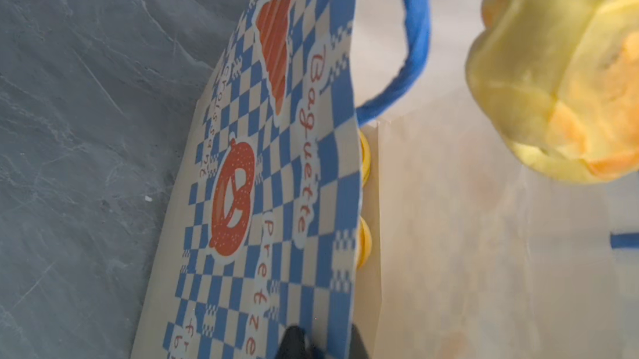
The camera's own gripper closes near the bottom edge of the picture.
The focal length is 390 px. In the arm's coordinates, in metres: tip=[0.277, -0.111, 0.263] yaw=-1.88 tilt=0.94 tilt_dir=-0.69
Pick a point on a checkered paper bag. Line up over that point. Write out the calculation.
Checkered paper bag: pixel (259, 235)
Where the gripper would land: (177, 310)
Error right in the image ≈ -0.011 m (measured parallel to the ground, though from here the point appears right of the landing spot)
Error up in the image ≈ 0.027 m
Image right, in the arm's axes = (cos(yaw), sin(yaw)) = (cos(-1.88), sin(-1.88)) = (-0.304, -0.953)
Image up, in the arm's axes = (-sin(yaw), cos(yaw)) = (0.953, -0.304)
Move = error right × image right + error up × image up = -0.011 × (-0.304, -0.953) + 0.027 × (0.953, -0.304) = (0.029, 0.002) m
New position = tip + move = (0.277, -0.111) + (0.029, 0.002) = (0.306, -0.109) m
Length of the move = √(0.029² + 0.002²) = 0.029 m
Lined up already (within 0.02 m)? 0.029 ≥ 0.02, so no
